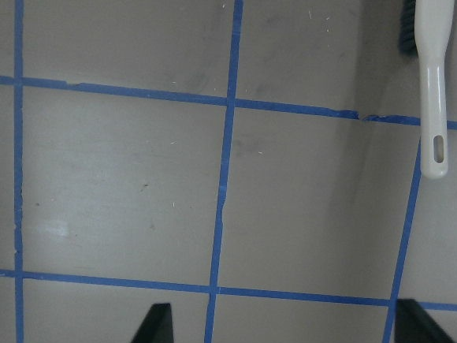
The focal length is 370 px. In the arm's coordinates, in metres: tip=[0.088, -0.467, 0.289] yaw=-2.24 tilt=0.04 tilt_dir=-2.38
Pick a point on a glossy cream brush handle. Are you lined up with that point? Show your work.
Glossy cream brush handle: pixel (435, 1)
Going straight down, the gripper lands at: (254, 198)
Offset right in the picture ≈ 0.183 m
Offset up in the picture ≈ 0.206 m
Picture right, in the arm's axes = (cos(yaw), sin(yaw)) = (cos(-2.24), sin(-2.24)) = (-0.620, -0.784)
Picture up, in the arm's axes = (-sin(yaw), cos(yaw)) = (0.784, -0.620)
Move = offset right · picture right + offset up · picture up = 0.183 · (-0.620, -0.784) + 0.206 · (0.784, -0.620) = (0.048, -0.271) m
New position = tip + move = (0.088, -0.467) + (0.048, -0.271) = (0.136, -0.738) m
Length of the move = √(0.048² + (-0.271)²) = 0.275 m
Lined up (within 0.02 m)? 0.275 ≥ 0.02, so no
